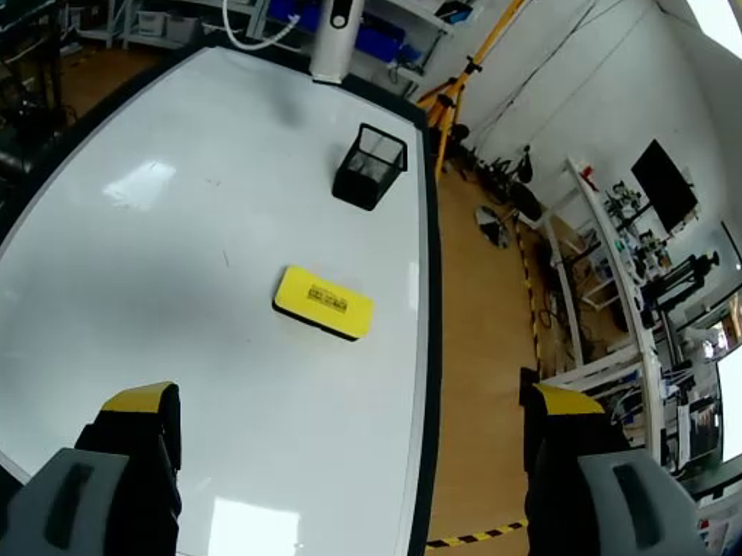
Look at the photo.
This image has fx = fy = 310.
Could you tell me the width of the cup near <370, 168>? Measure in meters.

roughly 0.076 meters

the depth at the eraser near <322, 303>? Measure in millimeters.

About 332 millimeters from the camera.

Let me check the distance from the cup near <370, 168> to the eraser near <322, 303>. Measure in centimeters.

Around 19.9 centimeters, point to point.

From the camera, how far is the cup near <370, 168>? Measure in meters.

Depth: 0.410 meters.

